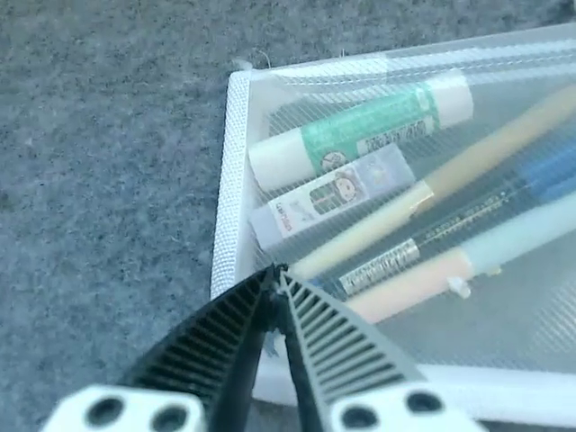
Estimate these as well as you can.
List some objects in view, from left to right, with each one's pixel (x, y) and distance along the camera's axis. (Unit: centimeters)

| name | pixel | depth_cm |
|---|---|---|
| green glue stick | [318, 148] | 15.2 |
| small white eraser | [384, 172] | 14.4 |
| clear mesh pouch | [429, 190] | 14.1 |
| beige pen | [484, 155] | 14.1 |
| dark blue pen | [534, 180] | 13.6 |

